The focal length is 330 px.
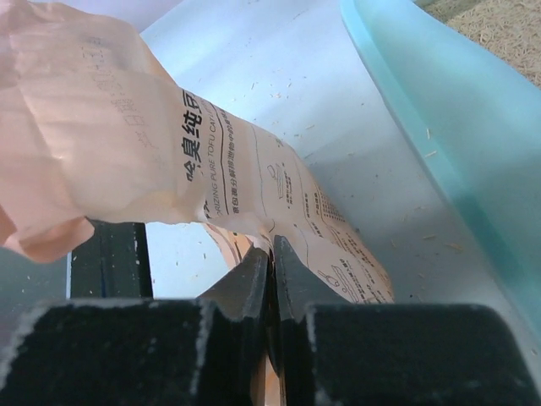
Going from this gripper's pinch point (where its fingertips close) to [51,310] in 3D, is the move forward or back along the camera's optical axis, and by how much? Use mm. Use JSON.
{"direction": "back", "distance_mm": 115}

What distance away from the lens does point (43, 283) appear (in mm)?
486

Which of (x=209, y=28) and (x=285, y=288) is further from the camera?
(x=209, y=28)

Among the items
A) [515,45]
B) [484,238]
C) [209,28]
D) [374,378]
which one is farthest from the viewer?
[209,28]

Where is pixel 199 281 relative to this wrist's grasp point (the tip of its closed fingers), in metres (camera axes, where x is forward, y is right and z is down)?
(0.223, -0.084, 0.069)

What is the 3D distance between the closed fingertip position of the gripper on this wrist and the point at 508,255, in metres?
0.129

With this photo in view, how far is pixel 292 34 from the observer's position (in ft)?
1.524

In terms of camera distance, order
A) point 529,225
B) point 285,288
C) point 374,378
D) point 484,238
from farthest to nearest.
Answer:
point 484,238 → point 529,225 → point 285,288 → point 374,378

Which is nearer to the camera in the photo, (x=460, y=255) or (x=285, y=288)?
(x=285, y=288)

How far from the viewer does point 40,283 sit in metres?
0.489

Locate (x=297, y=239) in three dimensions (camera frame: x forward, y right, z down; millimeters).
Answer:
(167, 11, 17)

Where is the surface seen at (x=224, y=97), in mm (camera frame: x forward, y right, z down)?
(476, -72, -155)

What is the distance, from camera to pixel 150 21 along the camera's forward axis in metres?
0.691

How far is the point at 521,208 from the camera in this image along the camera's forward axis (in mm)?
156

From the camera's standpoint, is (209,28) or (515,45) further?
(209,28)

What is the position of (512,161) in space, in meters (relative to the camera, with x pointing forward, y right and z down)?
(0.152, 0.111, -0.020)

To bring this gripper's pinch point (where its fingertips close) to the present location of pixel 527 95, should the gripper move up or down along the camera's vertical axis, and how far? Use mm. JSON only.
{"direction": "up", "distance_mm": 65}

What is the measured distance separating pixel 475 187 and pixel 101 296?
431mm

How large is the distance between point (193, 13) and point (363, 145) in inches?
18.24

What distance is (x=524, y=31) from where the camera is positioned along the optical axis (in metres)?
0.312

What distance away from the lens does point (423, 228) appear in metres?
0.290

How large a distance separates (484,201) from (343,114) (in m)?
0.219

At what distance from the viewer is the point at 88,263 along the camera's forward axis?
0.457m

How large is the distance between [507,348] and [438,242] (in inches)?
10.84

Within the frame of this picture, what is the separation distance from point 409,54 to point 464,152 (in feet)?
0.254

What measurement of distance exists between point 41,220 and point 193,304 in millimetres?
91

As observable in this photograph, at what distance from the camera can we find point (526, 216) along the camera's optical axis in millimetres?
154
